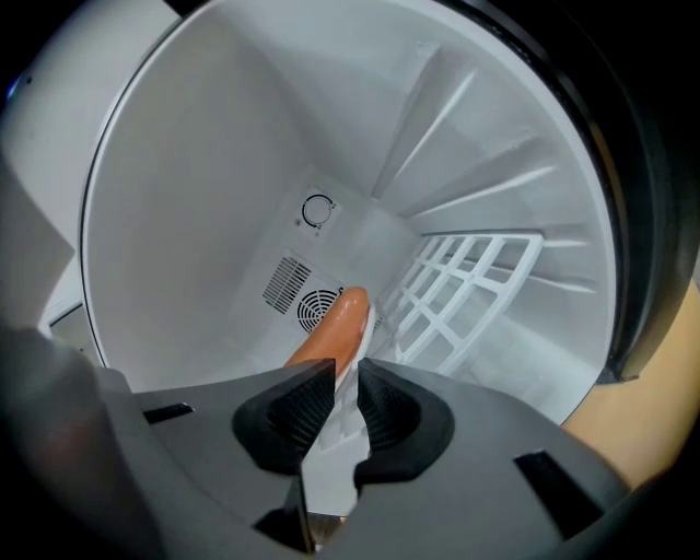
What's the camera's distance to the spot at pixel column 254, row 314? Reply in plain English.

About 0.260 m from the camera.

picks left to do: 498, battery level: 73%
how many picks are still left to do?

there are 498 picks left to do.

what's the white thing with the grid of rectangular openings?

a white slotted rack or shelf

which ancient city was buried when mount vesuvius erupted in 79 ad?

pompeii was buried by that eruption, along with nearby herculaneum.

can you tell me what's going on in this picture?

a gripper is reaching into a white compartment with vents at the back, a slotted rack and an orange sausage-shaped object inside.

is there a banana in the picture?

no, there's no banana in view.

